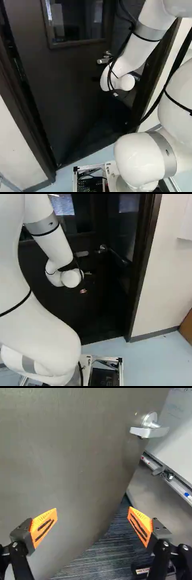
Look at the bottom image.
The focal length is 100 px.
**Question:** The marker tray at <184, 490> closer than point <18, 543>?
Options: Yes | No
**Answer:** No

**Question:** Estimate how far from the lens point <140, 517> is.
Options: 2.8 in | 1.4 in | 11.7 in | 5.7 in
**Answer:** 5.7 in

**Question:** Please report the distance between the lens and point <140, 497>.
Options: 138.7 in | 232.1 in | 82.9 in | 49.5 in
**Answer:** 49.5 in

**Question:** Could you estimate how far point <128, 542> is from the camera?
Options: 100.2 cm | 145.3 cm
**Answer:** 100.2 cm

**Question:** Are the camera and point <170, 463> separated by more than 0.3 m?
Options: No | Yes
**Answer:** Yes

